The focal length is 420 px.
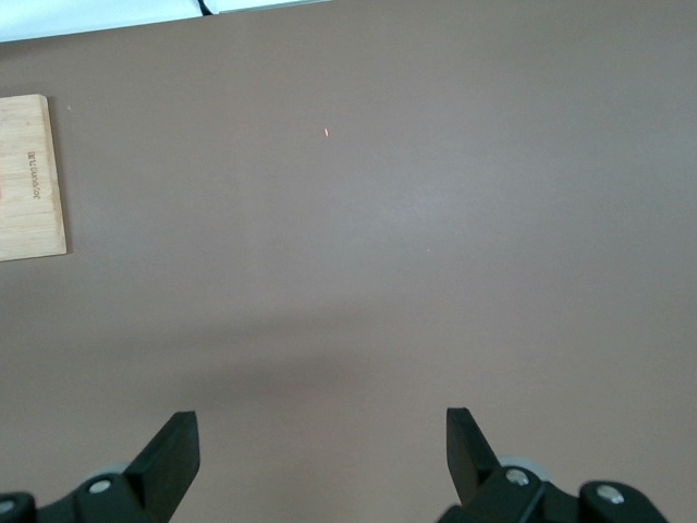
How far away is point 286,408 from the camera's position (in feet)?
2.115

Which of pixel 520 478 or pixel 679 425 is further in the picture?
pixel 679 425

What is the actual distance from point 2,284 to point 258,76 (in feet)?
1.683

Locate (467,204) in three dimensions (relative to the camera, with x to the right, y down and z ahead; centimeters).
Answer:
(17.3, -8.8, 62.6)

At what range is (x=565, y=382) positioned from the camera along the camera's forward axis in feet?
2.067

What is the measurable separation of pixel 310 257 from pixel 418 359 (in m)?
0.223

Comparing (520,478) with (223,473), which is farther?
(223,473)

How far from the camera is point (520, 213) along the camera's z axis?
624 millimetres

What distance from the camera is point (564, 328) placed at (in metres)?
0.627

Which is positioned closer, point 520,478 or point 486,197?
point 520,478

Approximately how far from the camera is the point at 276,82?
62.9 cm

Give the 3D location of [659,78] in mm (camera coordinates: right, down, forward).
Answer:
(450, -269, 610)

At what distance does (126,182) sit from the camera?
0.641 metres

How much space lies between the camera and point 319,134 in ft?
2.065

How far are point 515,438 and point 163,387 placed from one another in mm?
545

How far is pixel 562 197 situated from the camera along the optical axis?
62.1 cm

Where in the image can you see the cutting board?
(32,180)

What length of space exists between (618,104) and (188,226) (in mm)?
664
